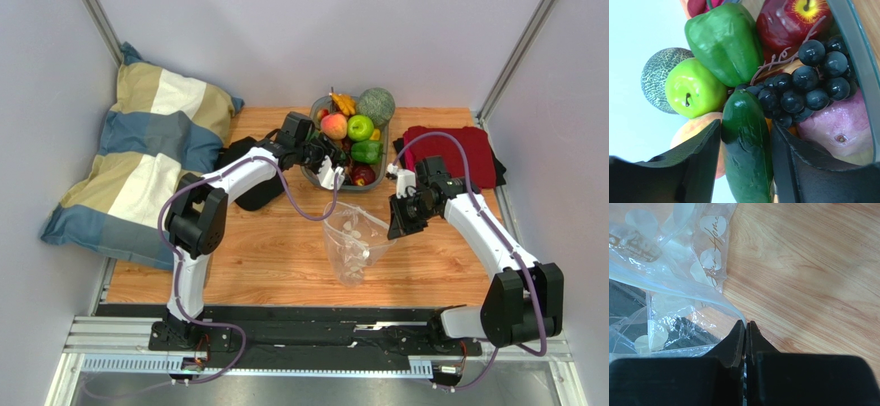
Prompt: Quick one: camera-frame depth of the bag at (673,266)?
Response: 263 mm

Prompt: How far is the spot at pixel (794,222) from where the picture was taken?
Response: 193 mm

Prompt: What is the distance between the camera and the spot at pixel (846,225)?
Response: 179 mm

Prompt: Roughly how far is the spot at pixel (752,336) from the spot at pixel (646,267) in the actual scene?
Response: 229 mm

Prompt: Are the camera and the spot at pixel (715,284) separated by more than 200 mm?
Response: yes

